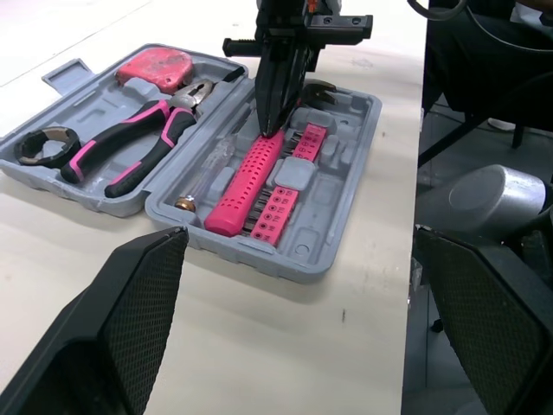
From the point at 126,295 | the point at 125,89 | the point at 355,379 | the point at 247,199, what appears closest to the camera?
the point at 126,295

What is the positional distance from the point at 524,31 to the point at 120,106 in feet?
3.26

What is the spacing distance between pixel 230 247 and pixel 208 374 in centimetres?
6.4

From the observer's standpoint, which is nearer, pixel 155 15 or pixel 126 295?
pixel 126 295

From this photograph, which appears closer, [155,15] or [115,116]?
[115,116]

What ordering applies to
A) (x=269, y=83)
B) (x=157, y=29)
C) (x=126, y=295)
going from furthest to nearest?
(x=157, y=29)
(x=269, y=83)
(x=126, y=295)

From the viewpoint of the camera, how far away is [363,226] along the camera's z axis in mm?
223

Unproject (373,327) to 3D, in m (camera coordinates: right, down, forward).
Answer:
(0.051, 0.063, 0.180)

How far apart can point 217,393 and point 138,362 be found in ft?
0.34

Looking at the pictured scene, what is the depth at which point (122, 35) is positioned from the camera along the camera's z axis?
405 mm

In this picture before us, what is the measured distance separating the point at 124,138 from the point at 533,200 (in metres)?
0.37

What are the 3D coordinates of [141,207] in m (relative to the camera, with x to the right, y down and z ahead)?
(-0.088, 0.000, 0.223)

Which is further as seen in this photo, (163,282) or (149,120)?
(149,120)

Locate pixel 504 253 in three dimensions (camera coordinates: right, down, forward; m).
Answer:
(0.049, 0.010, 0.073)

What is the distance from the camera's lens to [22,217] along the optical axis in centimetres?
21.9

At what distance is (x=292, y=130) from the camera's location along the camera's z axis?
0.28 meters

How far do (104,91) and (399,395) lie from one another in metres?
0.32

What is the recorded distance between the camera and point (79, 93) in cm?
28.9

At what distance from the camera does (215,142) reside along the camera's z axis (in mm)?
256

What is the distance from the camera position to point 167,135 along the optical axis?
0.837ft

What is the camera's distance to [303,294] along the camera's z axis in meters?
0.19

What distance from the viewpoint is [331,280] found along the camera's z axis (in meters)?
0.20

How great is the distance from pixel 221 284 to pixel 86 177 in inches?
4.85
